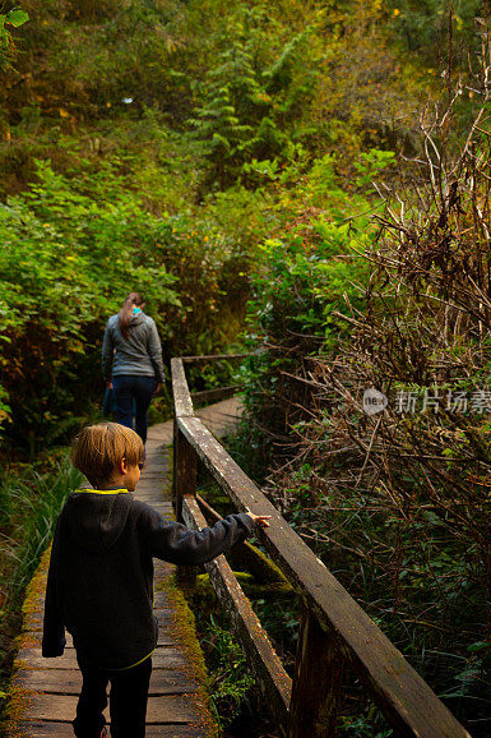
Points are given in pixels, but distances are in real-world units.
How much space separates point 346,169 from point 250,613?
46.5 ft

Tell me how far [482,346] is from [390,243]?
1.16 metres

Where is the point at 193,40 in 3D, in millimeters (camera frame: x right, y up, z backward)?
(-1401, 8633, -14886)

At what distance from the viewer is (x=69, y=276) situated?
7.41m

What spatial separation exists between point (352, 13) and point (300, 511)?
1843 centimetres

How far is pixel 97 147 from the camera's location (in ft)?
41.2

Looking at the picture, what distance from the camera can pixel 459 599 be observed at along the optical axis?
10.2ft

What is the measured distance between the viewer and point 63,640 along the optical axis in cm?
227

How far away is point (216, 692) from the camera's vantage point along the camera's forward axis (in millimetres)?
3316

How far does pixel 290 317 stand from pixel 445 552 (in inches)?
122

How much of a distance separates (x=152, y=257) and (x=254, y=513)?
9.06 metres

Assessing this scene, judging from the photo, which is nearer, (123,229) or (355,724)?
(355,724)

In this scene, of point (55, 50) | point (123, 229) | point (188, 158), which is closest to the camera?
point (123, 229)

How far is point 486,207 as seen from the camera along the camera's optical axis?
292 cm

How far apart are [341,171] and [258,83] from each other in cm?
449

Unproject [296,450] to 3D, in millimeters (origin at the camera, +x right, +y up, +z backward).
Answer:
(551, -887, -5922)

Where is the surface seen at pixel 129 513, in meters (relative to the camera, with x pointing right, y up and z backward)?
(-0.44, -0.55, -2.01)

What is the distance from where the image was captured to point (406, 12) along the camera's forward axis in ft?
57.3

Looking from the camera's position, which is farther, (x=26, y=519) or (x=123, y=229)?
(x=123, y=229)

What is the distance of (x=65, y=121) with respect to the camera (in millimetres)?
13002

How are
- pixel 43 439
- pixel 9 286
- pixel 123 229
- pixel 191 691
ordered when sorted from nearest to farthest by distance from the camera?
1. pixel 191 691
2. pixel 9 286
3. pixel 43 439
4. pixel 123 229

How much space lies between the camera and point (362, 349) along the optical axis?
3511mm

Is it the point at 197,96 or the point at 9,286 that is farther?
the point at 197,96
